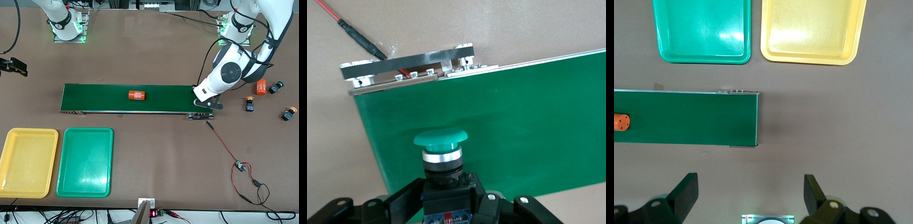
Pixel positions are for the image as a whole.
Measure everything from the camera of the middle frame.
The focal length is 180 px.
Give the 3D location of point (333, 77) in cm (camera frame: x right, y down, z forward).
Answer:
(-14.9, -4.3, 21.4)

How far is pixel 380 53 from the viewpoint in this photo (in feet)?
0.68

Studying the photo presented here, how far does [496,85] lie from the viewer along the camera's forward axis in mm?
164

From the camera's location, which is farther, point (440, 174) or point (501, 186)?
point (501, 186)

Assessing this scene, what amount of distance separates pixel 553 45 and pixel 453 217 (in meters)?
0.23

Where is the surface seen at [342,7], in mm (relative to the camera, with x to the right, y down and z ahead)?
(-124, -115, 193)

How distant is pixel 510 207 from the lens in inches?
4.19

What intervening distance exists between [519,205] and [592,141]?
0.14 meters

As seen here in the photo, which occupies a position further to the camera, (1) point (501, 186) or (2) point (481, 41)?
(2) point (481, 41)

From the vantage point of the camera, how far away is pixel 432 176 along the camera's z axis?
0.12m

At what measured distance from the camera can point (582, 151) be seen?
0.19m

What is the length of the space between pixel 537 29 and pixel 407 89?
17.4cm

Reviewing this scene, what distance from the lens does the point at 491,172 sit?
0.624 feet

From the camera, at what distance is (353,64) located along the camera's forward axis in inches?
5.91

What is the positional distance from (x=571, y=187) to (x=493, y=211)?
15.9 centimetres

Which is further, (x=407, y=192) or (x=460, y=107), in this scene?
(x=460, y=107)

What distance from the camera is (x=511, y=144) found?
0.18 meters
